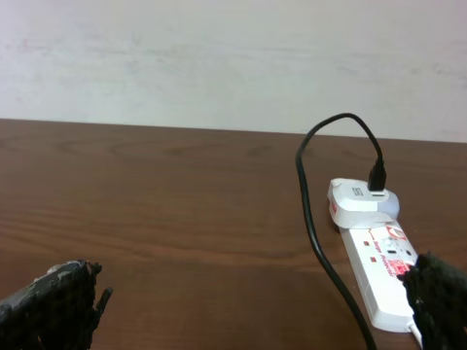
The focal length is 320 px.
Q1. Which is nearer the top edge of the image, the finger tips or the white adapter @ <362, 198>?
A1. The white adapter @ <362, 198> is closer to the top edge than the finger tips.

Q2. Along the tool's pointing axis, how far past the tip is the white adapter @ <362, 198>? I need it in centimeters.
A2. The white adapter @ <362, 198> is 22.3 centimeters ahead.

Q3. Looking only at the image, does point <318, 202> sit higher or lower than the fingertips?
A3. Point <318, 202> is higher in the image.

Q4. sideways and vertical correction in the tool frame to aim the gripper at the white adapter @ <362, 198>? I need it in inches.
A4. You'd move 4.8 inches right and 3.7 inches down.

